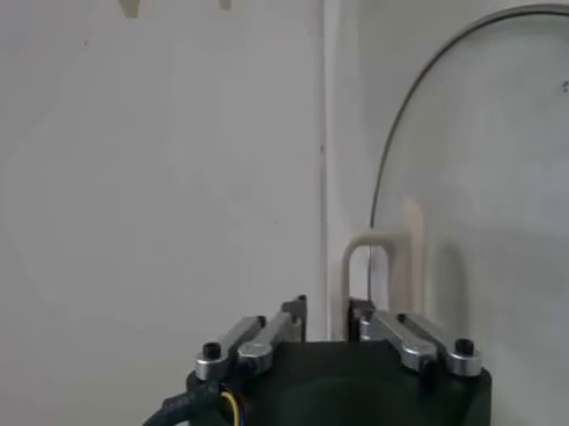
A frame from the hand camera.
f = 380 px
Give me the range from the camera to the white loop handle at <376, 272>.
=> 13.6 inches
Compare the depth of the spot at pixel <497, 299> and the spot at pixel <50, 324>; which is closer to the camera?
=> the spot at pixel <497, 299>
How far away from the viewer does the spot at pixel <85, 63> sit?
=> 20.3 inches
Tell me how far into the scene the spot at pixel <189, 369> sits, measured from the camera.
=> 21.5 inches
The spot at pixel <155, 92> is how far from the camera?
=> 20.8 inches
